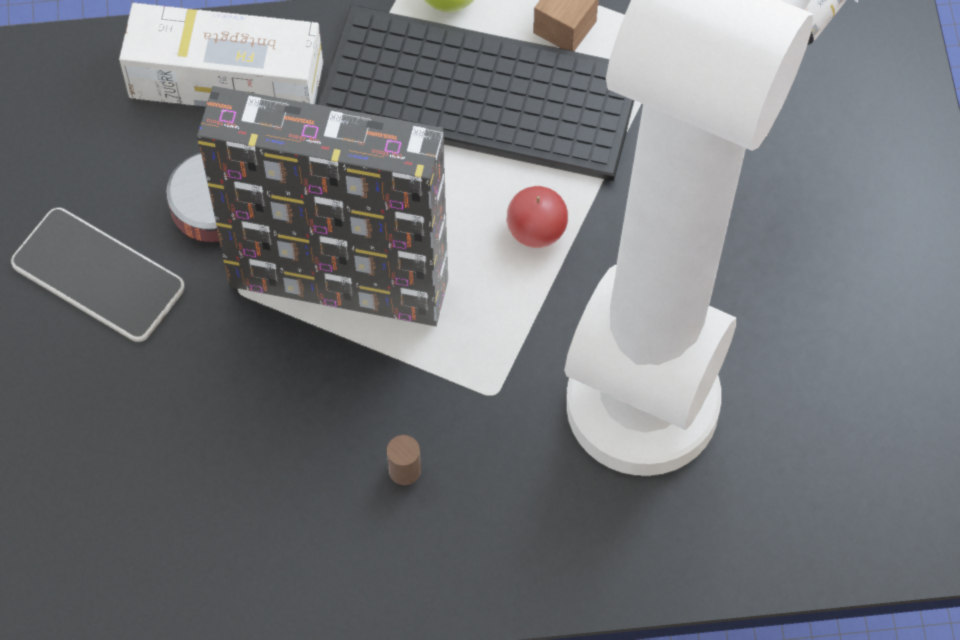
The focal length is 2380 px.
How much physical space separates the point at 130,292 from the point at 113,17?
1.044ft

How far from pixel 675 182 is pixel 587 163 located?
0.499 meters

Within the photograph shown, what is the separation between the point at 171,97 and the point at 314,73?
14.5 centimetres

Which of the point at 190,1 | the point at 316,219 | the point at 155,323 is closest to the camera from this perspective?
the point at 316,219

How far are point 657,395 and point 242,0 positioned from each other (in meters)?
1.323

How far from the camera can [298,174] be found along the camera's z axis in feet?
6.666

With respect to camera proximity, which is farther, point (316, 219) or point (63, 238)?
point (63, 238)

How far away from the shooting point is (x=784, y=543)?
2.143m

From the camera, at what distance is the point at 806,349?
7.316 feet

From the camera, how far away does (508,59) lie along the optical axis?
7.731 feet

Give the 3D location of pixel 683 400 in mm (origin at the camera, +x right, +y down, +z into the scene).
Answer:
(174, 69, 2038)

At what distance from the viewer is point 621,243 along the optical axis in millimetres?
1955

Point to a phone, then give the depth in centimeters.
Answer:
(98, 274), 225.9 centimeters

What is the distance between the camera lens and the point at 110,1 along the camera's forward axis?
318.0 centimetres

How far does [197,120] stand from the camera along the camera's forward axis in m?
2.344

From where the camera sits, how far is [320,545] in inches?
84.42

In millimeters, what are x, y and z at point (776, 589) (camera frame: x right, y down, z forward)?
(265, 241, 2124)

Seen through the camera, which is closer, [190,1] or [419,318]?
[419,318]
